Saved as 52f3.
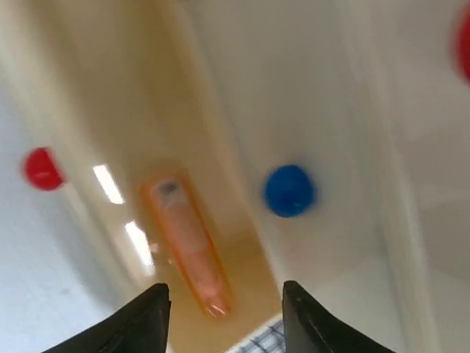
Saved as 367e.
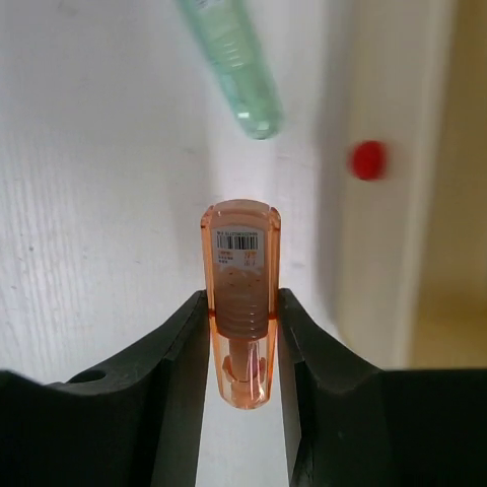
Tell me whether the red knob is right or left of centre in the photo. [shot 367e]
right
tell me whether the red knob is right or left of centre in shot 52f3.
left
